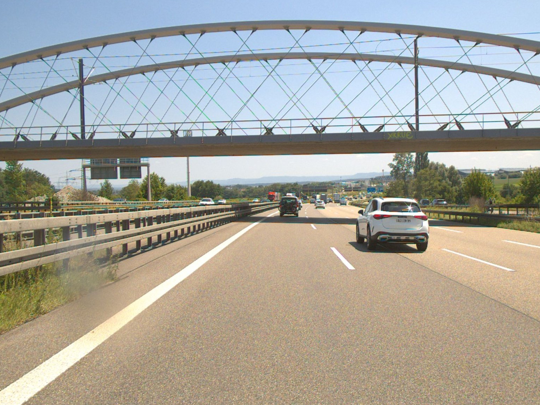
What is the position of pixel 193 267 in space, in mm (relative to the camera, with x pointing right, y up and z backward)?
(-1703, -1392, -12821)

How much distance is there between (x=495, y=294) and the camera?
30.6 ft

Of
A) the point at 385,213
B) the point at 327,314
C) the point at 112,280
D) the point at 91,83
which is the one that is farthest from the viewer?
the point at 91,83

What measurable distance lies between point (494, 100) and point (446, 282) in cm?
3198

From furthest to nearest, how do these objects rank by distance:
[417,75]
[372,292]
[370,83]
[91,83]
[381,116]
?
1. [91,83]
2. [370,83]
3. [417,75]
4. [381,116]
5. [372,292]

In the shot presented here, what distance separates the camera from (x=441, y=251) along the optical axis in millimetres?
17497

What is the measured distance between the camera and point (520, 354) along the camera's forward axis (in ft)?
18.7

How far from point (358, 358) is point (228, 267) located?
7.68 metres

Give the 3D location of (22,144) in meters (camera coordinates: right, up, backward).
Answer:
(-19.89, 4.46, -46.61)

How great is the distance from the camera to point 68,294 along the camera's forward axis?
28.5ft

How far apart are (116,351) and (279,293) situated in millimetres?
3889

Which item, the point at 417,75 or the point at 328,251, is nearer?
the point at 328,251

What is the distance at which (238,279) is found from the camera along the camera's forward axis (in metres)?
11.0

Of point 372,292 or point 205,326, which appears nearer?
point 205,326

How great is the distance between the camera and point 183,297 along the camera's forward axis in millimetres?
8880

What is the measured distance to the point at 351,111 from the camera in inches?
1623

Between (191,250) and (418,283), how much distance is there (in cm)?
828

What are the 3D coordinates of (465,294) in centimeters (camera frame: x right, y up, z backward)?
(326, -146, -934)

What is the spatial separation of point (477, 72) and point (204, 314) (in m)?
36.4

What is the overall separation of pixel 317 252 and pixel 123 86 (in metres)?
33.3

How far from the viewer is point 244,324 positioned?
698cm

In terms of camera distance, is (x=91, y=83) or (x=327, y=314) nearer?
(x=327, y=314)

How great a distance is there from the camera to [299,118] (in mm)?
41311
